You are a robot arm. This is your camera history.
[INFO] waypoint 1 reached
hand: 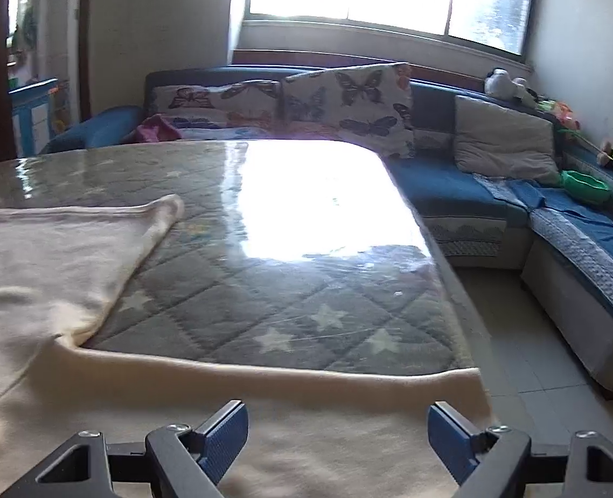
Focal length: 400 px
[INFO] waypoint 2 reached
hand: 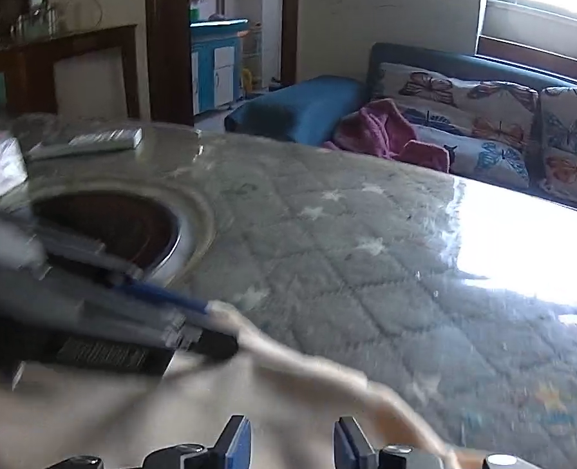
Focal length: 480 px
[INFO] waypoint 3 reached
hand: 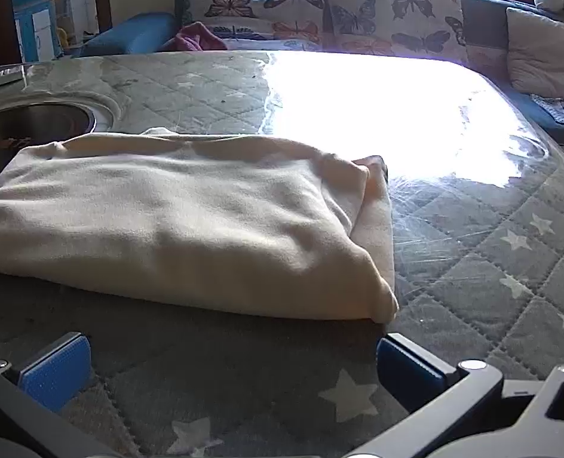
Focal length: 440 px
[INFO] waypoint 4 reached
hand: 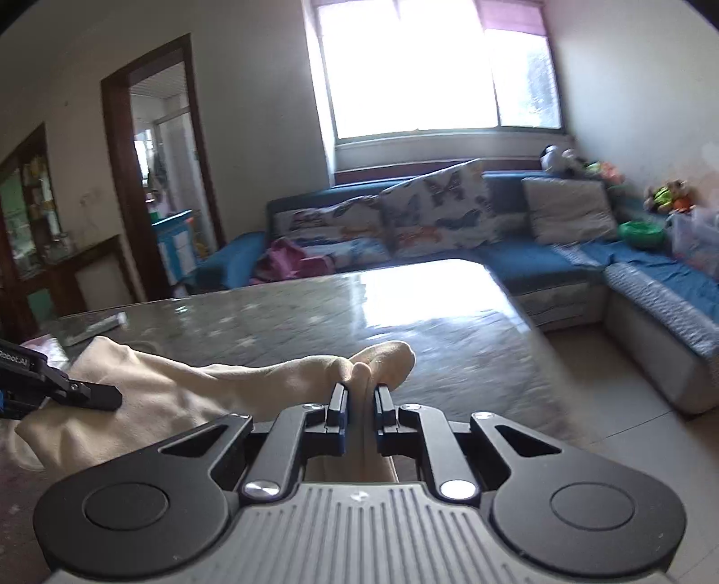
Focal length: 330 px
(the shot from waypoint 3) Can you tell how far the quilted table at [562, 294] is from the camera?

228 millimetres.

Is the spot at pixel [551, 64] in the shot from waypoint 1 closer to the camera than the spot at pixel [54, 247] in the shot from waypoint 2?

No.

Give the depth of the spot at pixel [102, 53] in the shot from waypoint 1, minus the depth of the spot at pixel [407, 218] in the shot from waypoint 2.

1317 millimetres.

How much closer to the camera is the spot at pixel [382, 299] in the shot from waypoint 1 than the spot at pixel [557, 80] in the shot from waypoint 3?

1378 millimetres.

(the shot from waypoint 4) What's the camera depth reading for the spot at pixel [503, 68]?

2075 millimetres.

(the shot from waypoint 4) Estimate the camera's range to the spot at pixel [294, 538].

45 millimetres.

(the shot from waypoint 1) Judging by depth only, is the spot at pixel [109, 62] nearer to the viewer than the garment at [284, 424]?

No.

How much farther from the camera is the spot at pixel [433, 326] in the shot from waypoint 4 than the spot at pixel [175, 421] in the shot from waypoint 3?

231 millimetres.

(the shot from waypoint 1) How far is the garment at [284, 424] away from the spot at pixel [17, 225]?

356 millimetres.

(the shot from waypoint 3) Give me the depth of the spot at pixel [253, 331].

206 millimetres.

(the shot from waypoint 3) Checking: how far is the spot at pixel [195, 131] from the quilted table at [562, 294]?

326 millimetres.

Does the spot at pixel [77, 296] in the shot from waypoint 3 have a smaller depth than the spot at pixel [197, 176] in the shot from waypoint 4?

Yes.

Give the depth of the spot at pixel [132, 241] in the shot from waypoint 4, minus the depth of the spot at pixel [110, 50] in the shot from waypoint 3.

815 millimetres.

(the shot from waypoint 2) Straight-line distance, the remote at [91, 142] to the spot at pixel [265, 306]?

416 millimetres.

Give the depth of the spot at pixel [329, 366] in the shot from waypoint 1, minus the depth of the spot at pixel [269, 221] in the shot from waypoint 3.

-33 millimetres.

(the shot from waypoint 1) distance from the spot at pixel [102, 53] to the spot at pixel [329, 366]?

2203 millimetres.

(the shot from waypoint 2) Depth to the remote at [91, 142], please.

591 millimetres.

